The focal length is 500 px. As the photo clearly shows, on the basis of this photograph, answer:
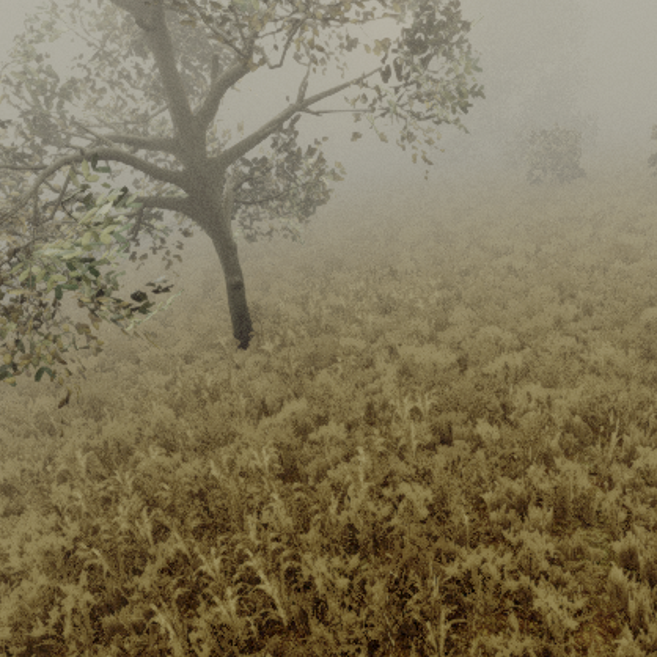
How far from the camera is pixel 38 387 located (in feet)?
33.9

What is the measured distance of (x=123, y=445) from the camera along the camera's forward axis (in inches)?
298

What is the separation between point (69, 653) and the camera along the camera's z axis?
440 cm

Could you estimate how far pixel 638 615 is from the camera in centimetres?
348

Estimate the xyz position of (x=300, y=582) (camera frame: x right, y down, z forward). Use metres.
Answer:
(-0.22, 2.22, 4.36)

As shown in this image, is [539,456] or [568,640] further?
[539,456]

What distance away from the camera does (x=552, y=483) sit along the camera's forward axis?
4.66m

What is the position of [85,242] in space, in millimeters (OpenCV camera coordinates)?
(-2569, -909, 5779)

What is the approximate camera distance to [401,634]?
4.04 meters

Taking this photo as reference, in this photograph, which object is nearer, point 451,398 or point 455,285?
point 451,398

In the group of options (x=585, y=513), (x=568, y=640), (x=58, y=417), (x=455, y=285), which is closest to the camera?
(x=568, y=640)

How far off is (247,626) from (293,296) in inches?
347

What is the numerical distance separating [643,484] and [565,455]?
3.29 feet

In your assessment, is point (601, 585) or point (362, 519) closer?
point (601, 585)

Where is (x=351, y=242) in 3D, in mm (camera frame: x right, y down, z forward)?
(974, -3274, 19519)

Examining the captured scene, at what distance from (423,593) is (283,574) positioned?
4.29 ft

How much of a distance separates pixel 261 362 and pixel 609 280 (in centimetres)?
710

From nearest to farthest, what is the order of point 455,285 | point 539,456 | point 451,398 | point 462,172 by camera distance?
point 539,456 < point 451,398 < point 455,285 < point 462,172

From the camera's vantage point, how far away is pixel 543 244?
43.7 feet

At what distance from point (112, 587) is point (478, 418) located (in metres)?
4.24

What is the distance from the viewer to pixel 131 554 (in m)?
5.64

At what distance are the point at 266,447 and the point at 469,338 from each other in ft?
12.9

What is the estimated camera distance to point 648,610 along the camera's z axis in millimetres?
3395
